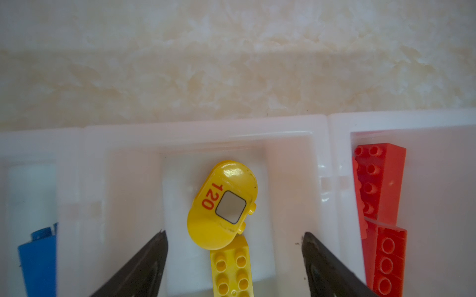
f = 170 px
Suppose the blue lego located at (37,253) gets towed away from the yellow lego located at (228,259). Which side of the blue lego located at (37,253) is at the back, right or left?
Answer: Right
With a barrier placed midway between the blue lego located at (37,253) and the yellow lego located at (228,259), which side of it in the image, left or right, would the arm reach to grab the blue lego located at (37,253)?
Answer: Left
